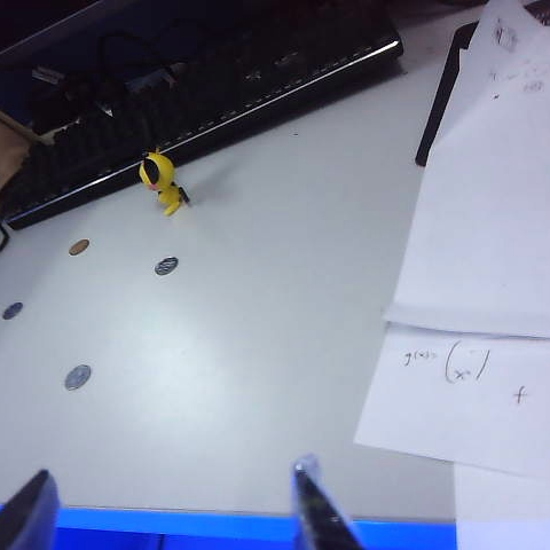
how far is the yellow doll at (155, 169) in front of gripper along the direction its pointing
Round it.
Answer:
It's 13 inches.
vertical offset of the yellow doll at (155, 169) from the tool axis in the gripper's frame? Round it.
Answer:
The gripper should go 3 inches down.
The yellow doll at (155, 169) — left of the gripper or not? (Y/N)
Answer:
Y.
